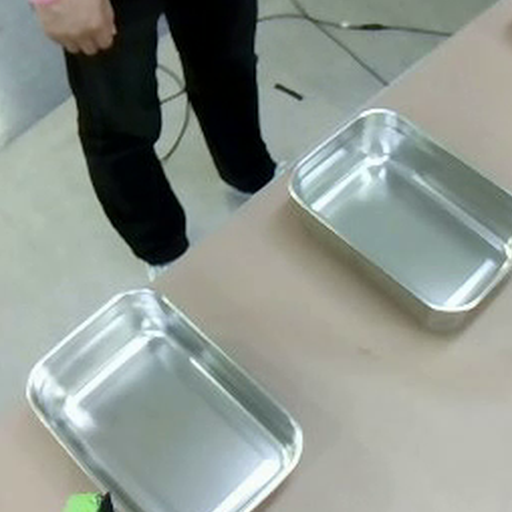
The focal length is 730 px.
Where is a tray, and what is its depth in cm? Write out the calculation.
Location: (174, 430)
Edges: (95, 482), (229, 359)
Size in pixels = √((229 - 95)² + (482 - 359)²) = 182 px
True size ≈ 13.0 cm
Depth = focal length × true size / size in pixels = 730 × 13.0 / 182 = 52.1 cm
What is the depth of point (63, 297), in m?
1.674
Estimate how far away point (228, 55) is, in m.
1.264
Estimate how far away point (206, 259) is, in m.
0.611
